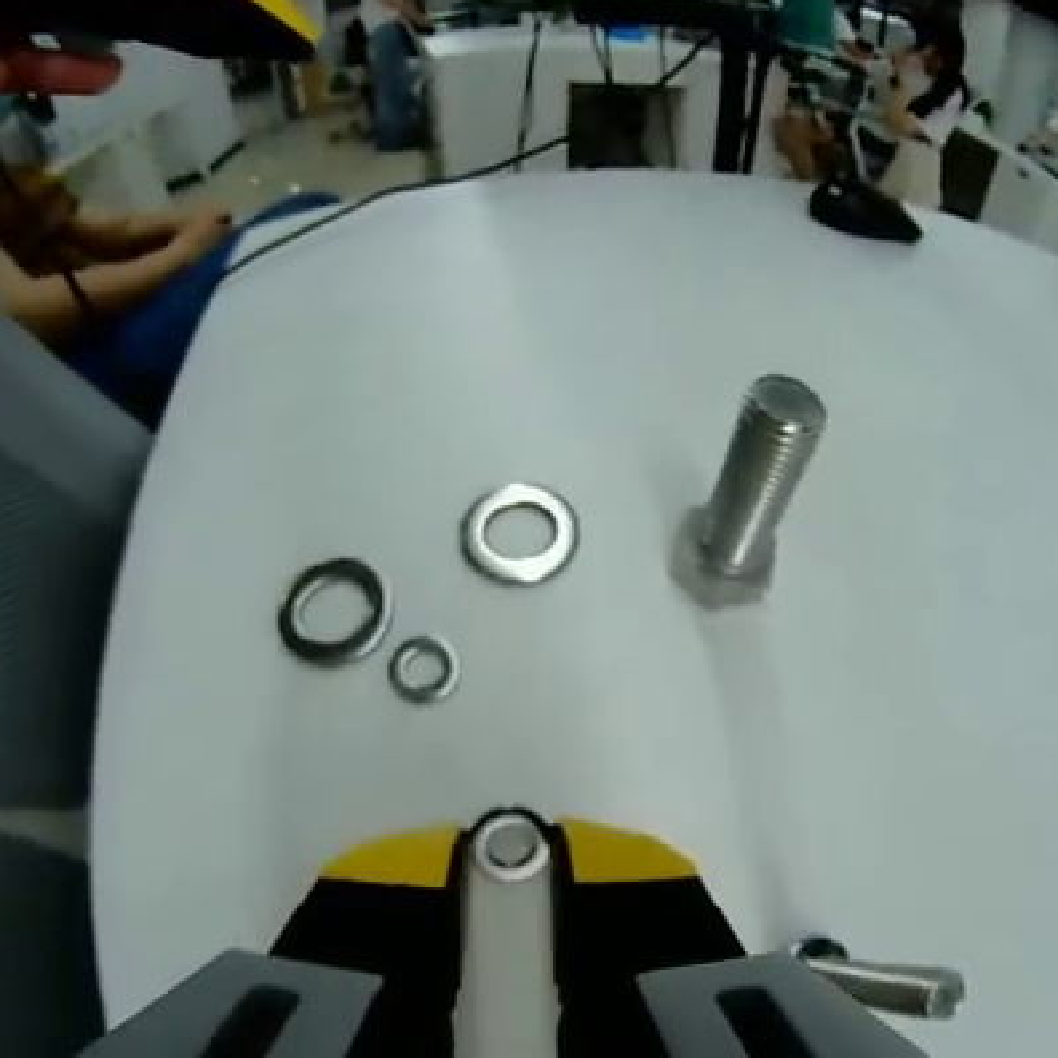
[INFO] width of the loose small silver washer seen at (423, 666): 1.9 cm
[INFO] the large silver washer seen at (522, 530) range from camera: 17.5 cm
